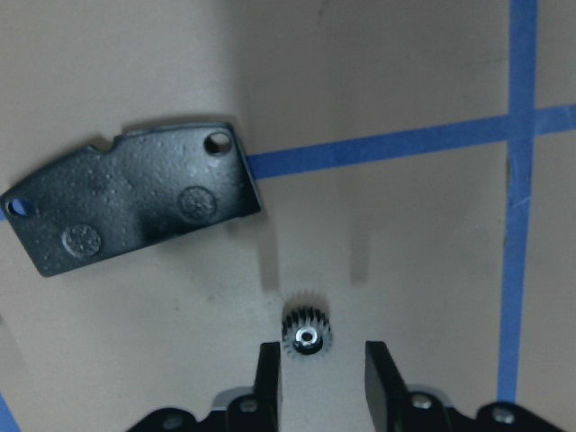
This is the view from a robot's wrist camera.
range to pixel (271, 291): 17.7 centimetres.
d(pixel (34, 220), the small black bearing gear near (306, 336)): 11.9 centimetres.
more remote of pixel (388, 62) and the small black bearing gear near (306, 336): The small black bearing gear near (306, 336).
